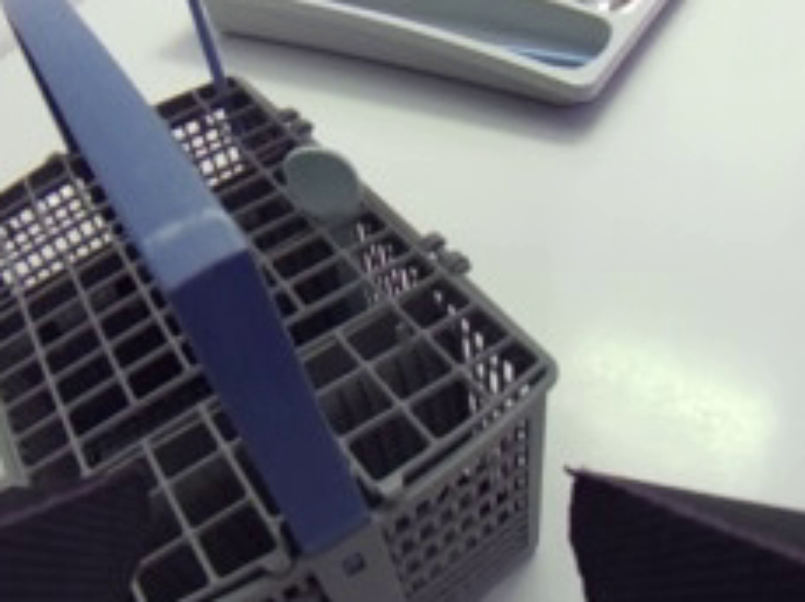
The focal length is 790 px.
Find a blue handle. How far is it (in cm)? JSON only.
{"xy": [190, 239], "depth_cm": 13.4}
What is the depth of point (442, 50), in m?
0.489
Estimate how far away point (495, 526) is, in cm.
24.9
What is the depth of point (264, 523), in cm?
19.8
